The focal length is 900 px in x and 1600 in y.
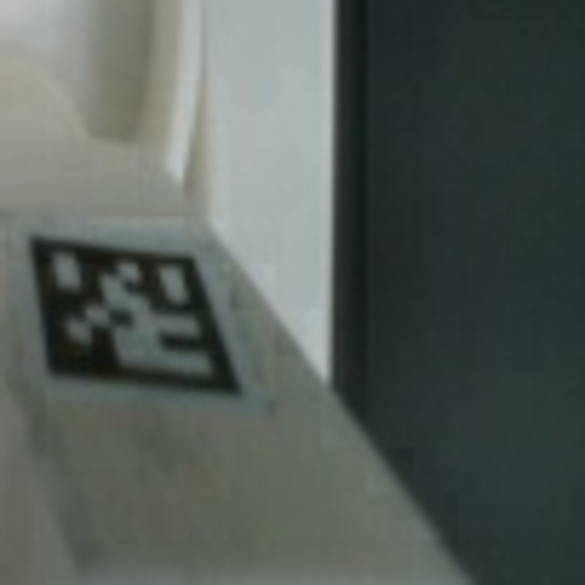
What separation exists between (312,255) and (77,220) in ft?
0.157

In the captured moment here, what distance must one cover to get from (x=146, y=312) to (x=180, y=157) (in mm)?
42

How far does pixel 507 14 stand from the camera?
18.0 centimetres

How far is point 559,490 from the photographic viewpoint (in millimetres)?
209

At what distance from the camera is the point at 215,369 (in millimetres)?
91

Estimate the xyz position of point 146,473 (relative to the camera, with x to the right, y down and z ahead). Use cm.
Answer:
(-1.2, 0.9, 7.6)

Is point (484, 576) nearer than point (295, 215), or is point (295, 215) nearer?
point (295, 215)

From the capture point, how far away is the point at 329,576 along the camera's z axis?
7.4 cm

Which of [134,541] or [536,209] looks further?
[536,209]

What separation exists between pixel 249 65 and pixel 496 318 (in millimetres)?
80

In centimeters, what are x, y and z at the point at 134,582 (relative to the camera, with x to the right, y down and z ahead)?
(-1.2, 1.2, 6.8)

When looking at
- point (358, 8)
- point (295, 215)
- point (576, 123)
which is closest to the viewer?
point (295, 215)

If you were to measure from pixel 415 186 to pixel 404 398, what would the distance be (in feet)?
0.085

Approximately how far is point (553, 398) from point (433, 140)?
47 mm

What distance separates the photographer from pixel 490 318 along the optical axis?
0.635 feet

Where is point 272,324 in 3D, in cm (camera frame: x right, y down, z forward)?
(-0.2, 0.2, 10.1)

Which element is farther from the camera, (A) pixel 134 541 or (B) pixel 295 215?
(B) pixel 295 215

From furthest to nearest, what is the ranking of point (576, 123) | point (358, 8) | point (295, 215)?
point (576, 123)
point (358, 8)
point (295, 215)

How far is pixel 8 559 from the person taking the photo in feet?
0.256

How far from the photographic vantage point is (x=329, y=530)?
78 millimetres

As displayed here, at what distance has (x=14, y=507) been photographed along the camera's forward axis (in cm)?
7.7

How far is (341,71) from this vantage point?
0.172m

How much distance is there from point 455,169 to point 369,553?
11.2 centimetres
